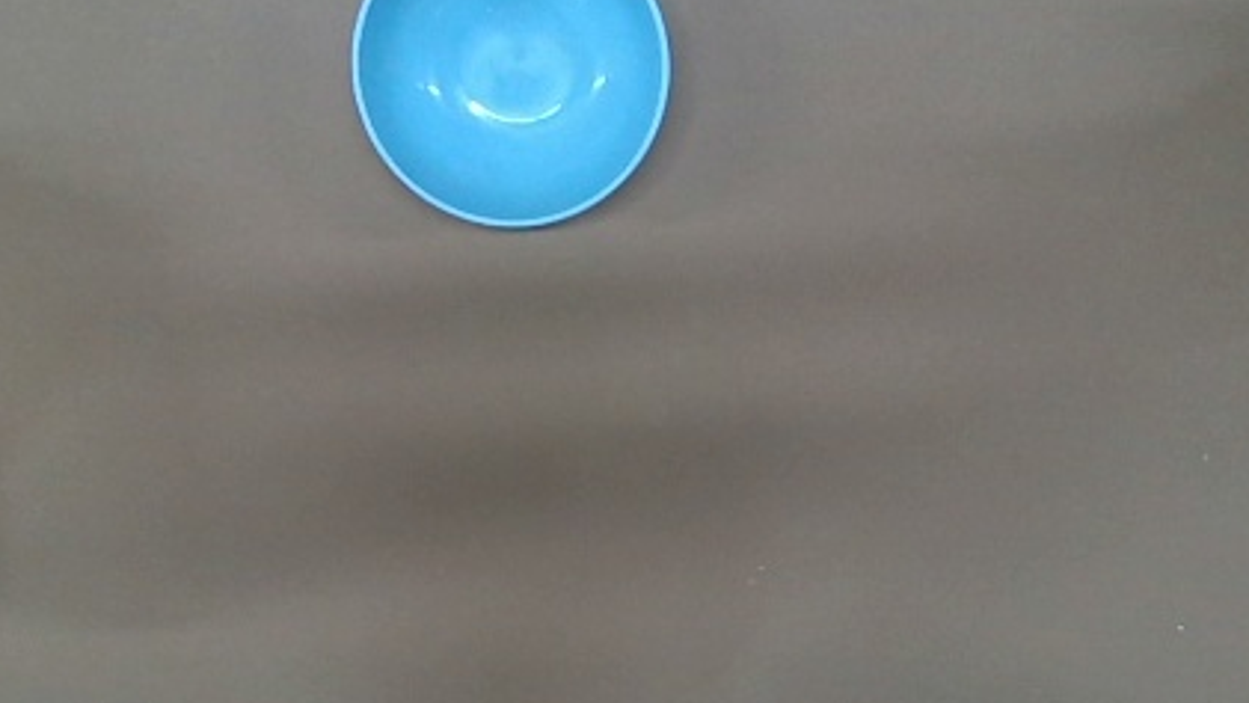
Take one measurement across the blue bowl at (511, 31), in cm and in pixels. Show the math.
Physical size ≈ 13.6 cm
Edge pixels: (354, 66), (669, 66)
Size in the image = 669 - 354 = 315 px
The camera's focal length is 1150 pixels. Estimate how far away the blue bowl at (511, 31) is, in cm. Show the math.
Distance = focal length * physical size / size in the image = 1150 * 13.6 / 315 = 49.7 cm
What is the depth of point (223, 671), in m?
0.62
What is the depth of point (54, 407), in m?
0.58
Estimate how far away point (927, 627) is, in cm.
61.7
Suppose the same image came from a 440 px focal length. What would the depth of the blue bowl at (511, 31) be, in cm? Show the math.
Distance = focal length * physical size / size in the image = 440 * 13.6 / 315 = 19.0 cm
